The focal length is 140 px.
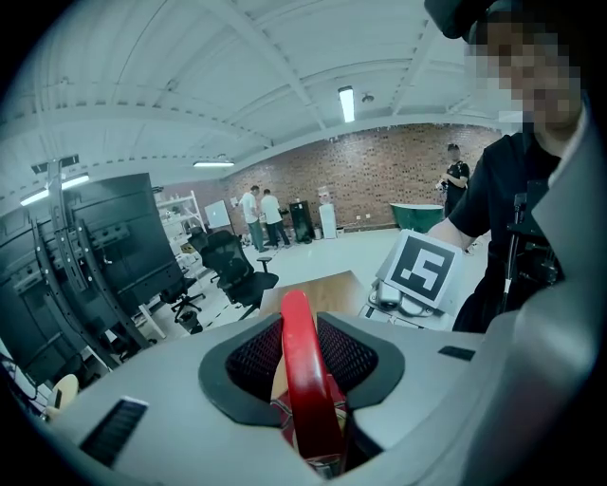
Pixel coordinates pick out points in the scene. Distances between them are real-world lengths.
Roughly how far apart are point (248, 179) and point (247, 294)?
155.68 inches

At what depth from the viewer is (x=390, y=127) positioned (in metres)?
2.514

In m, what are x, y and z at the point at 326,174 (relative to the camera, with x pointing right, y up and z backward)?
(0.712, 1.630, -3.431)

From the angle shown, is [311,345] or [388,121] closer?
[311,345]

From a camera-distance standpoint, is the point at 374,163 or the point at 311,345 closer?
the point at 311,345

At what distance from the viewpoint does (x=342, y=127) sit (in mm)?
2851

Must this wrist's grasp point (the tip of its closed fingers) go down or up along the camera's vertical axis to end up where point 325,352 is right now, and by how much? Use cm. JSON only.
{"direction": "down", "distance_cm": 3.0}

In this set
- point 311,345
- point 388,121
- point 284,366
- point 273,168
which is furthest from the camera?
point 273,168

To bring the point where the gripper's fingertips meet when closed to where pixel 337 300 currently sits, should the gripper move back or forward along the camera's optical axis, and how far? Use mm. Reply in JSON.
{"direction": "forward", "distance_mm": 588}

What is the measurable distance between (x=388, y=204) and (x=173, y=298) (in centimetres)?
466.6

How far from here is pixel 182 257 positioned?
7.735 ft

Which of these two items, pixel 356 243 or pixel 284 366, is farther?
pixel 356 243

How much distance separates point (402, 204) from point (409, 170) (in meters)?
0.839

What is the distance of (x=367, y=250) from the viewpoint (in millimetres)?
2600

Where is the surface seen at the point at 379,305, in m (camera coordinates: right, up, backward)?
(0.096, -0.080, -0.147)

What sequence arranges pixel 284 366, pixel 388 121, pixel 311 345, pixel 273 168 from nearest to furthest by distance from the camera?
1. pixel 311 345
2. pixel 284 366
3. pixel 388 121
4. pixel 273 168

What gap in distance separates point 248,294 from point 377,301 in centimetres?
147.0

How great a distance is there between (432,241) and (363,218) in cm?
373.3

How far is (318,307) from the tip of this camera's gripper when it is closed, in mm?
654

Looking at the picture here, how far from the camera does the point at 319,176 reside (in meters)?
3.510

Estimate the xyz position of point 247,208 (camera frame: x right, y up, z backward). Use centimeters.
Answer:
(-129.8, 74.6, -343.8)

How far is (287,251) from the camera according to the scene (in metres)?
3.518

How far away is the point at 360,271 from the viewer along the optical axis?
6.732 feet

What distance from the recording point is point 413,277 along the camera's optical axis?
0.388ft

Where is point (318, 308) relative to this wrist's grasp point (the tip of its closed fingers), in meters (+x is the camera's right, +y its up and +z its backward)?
(0.090, -0.301, -0.566)

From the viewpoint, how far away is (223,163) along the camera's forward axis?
3.306 metres

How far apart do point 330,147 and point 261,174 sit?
2.140m
